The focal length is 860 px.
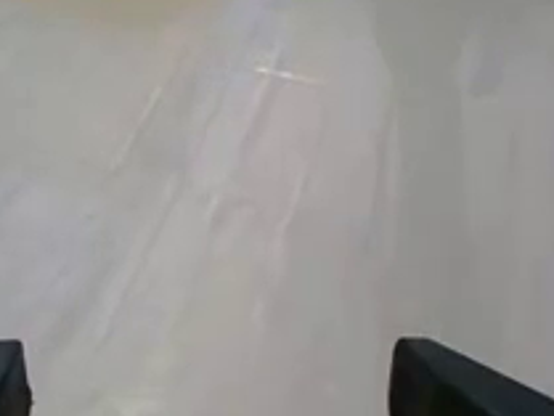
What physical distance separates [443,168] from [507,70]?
0.100 metres

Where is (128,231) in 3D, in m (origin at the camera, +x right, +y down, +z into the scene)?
(-0.060, 0.010, 0.339)

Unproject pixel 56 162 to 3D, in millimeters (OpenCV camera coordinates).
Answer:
(-95, -20, 363)

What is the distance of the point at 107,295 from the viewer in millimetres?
313

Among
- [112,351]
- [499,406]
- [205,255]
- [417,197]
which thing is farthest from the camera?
[417,197]

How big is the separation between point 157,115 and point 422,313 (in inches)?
6.01

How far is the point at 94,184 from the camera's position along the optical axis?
0.356 m

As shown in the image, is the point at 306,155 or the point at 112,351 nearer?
the point at 112,351

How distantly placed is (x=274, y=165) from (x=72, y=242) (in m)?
0.100

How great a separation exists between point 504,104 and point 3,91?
0.243 m

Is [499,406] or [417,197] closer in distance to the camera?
[499,406]

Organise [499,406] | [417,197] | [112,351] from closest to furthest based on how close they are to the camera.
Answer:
[499,406] → [112,351] → [417,197]

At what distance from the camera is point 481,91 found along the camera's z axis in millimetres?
454

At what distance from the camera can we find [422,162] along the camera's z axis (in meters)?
0.401

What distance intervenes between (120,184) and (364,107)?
0.132m

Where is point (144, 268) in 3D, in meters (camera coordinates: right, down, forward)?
(-0.051, 0.023, 0.326)

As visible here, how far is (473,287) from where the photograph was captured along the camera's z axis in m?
0.347

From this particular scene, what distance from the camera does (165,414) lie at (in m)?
0.278

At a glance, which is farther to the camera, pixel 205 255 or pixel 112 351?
pixel 205 255

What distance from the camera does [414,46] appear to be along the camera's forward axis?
0.477 meters

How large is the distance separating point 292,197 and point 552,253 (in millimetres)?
106

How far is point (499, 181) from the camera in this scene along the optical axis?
0.399 metres

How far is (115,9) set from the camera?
0.464 m
